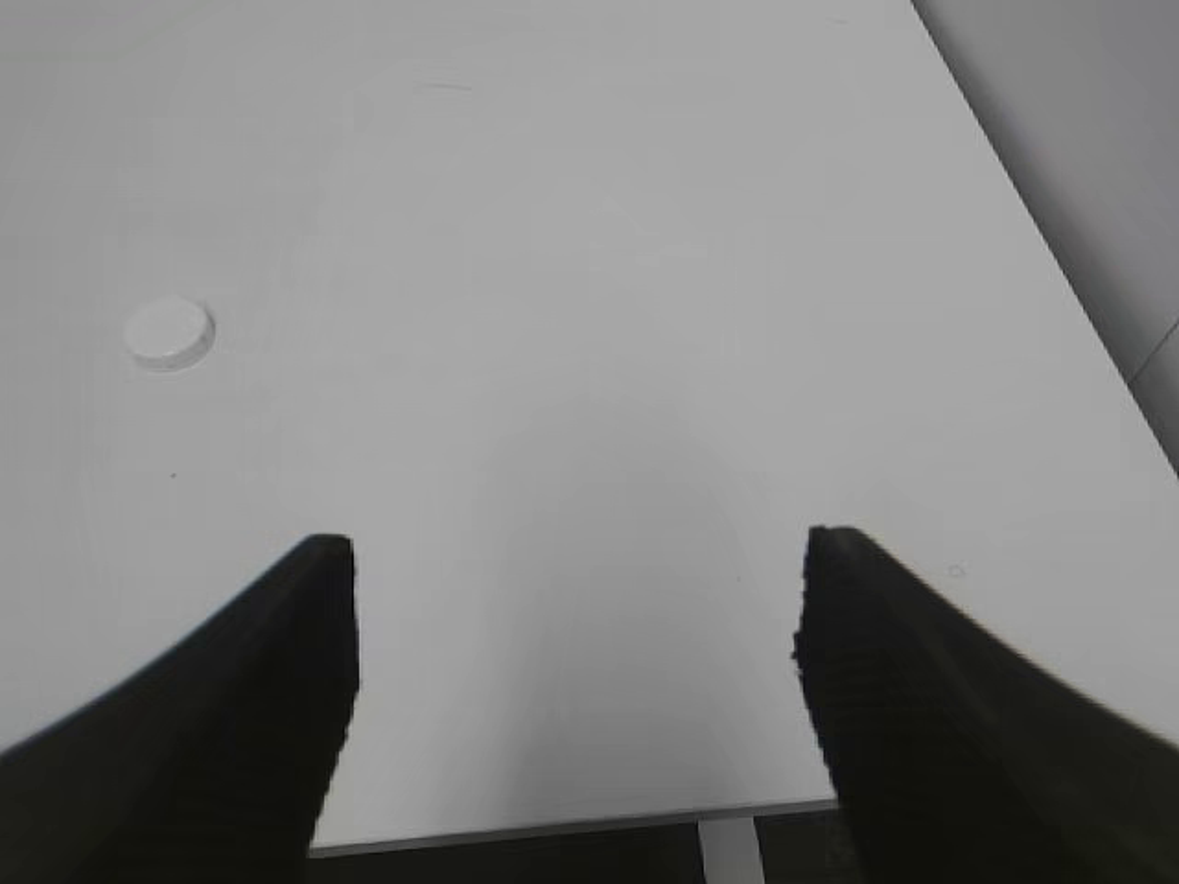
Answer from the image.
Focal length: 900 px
A grasp on the cap at column 168, row 332 requires a jaw opening of about 4.3 centimetres.
